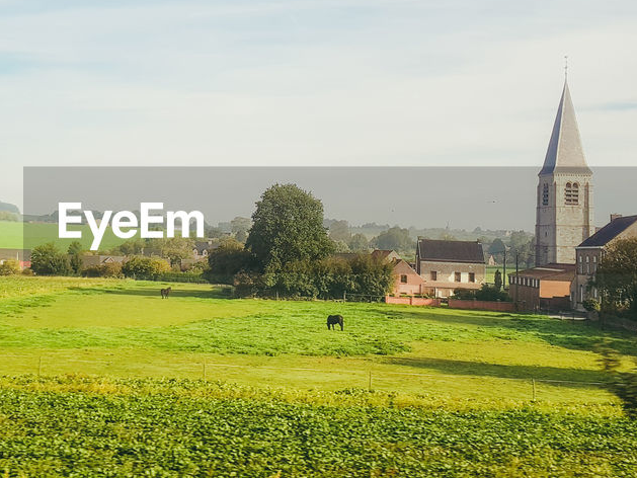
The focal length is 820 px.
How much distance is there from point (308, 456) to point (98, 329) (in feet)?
116

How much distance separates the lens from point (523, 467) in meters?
21.4

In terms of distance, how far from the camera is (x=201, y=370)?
38693mm

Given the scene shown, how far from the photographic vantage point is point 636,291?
69503 millimetres

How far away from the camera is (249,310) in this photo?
7483cm

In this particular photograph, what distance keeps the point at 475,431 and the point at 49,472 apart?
44.2 ft

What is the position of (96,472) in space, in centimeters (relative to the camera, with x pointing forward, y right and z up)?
(1790, -493, -519)

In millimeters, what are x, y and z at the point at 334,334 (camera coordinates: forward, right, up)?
(56973, 959, -6554)

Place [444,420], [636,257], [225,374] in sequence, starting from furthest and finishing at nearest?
[636,257]
[225,374]
[444,420]

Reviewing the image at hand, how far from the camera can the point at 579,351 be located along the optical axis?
54.9 meters

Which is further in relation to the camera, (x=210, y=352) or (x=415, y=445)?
(x=210, y=352)

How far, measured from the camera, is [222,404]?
2836cm

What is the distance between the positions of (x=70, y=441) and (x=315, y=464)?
6428mm

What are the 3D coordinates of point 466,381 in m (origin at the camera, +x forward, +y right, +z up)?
(39.45, 6.71, -6.60)

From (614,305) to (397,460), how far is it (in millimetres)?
58756

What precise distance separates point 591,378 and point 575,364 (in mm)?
5969

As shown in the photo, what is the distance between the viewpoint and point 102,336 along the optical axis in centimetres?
4976

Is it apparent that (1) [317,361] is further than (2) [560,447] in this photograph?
Yes

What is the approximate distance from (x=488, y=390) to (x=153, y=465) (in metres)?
21.1

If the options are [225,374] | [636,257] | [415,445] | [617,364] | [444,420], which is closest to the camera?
[617,364]

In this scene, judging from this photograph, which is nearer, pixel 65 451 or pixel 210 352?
pixel 65 451

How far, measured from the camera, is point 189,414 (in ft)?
85.3

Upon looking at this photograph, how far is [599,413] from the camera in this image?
3145cm
